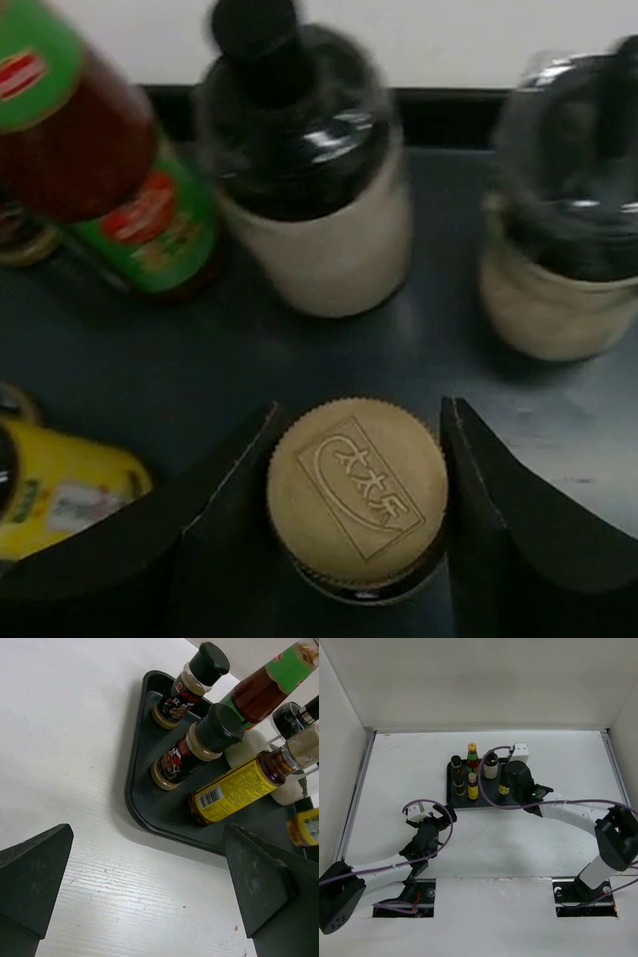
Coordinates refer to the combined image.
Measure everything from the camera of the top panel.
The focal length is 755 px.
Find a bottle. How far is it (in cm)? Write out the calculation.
Pixel: (360, 497)
Edge pixels: (266, 500), (448, 500)
Apparent size = 448 − 266 = 182 px
True size ≈ 2.7 cm
Depth = focal length × true size / apparent size = 755 × 2.7 / 182 = 11.2 cm
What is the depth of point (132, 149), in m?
0.232
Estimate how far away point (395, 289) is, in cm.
31.4
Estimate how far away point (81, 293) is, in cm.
32.4
